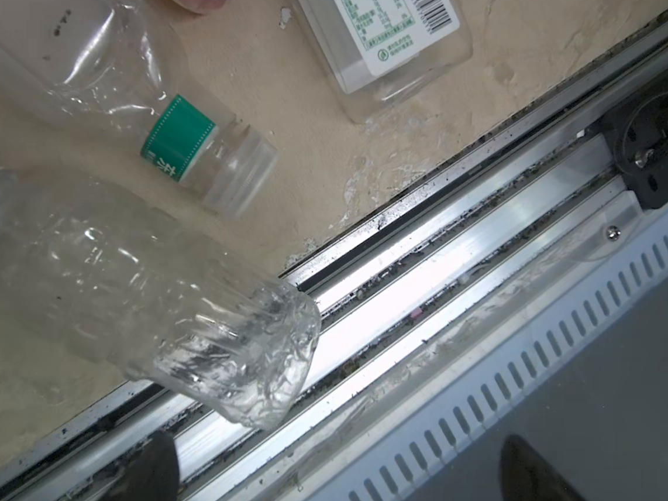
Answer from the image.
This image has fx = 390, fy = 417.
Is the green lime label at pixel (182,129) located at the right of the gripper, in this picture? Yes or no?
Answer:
no
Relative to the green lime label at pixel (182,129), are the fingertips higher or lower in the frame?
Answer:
The fingertips are lower in the frame.
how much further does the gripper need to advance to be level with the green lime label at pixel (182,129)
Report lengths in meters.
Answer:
0.100 meters in the pointing direction.
